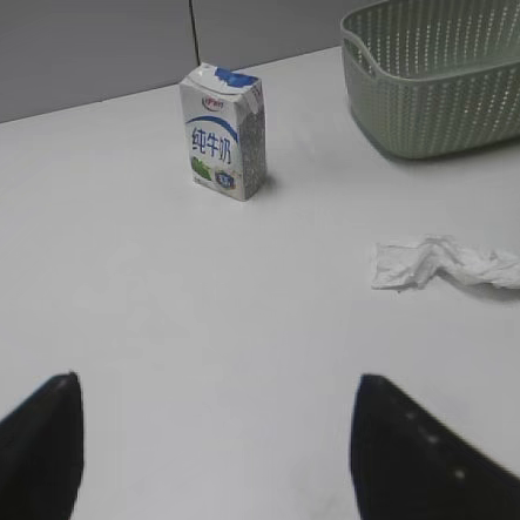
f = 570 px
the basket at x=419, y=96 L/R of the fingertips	right
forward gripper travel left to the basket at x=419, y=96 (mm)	407
